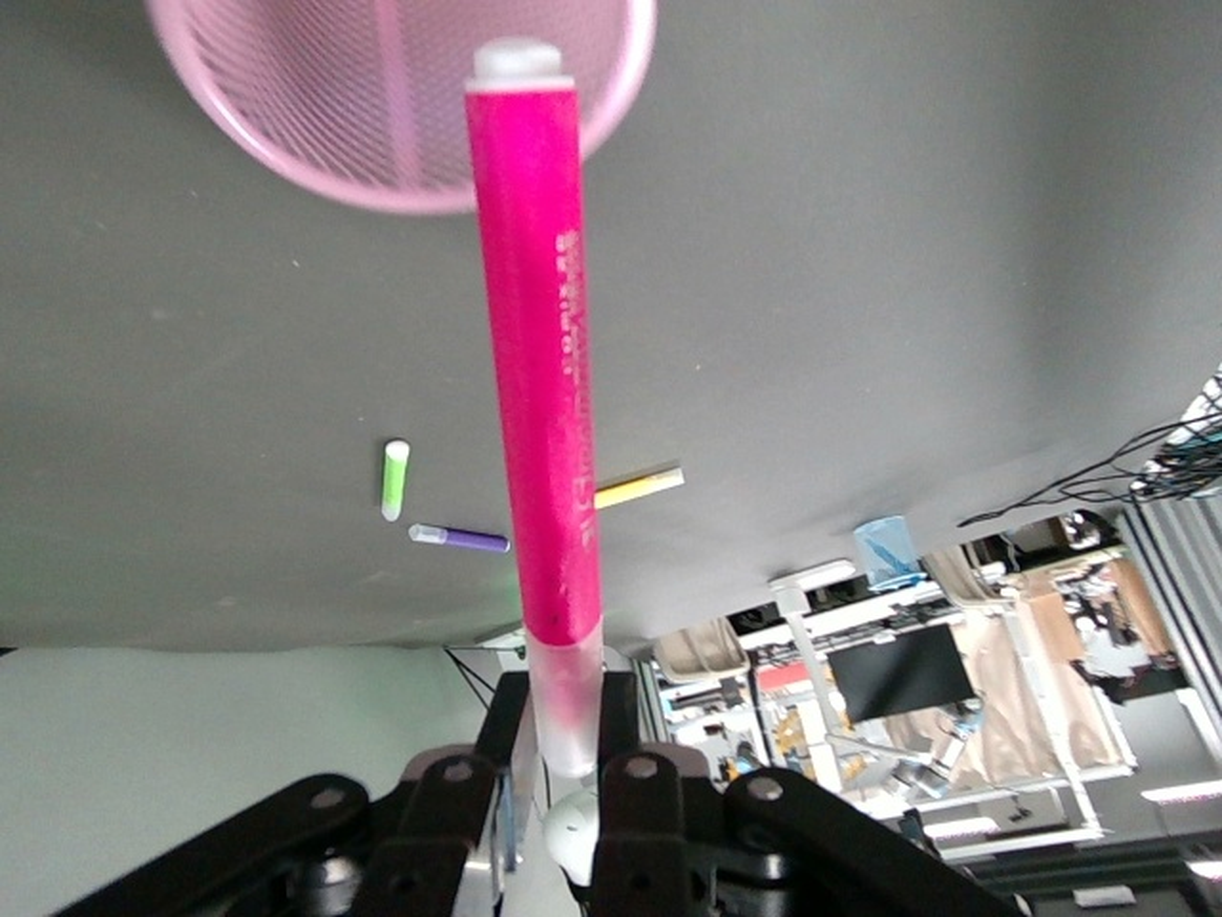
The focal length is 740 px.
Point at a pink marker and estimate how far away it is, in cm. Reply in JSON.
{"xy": [520, 94], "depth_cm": 8.1}
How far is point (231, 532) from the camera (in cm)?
57.9
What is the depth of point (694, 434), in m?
0.613
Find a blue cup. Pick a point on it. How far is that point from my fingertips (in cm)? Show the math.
Where the fingertips would meet: at (570, 746), depth ~ 16.4 cm
Blue cup: at (884, 545), depth ~ 116.4 cm
Ahead = object depth - fingertip depth = 116.4 - 16.4 = 100.0 cm
Right of the fingertips ~ 43.3 cm
Down from the fingertips ~ 6.2 cm
Straight-line distance = sqrt(ahead**2 + right**2 + down**2) = sqrt(100.0**2 + 43.3**2 + 6.2**2) = 109.1 cm
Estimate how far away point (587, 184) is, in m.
0.315
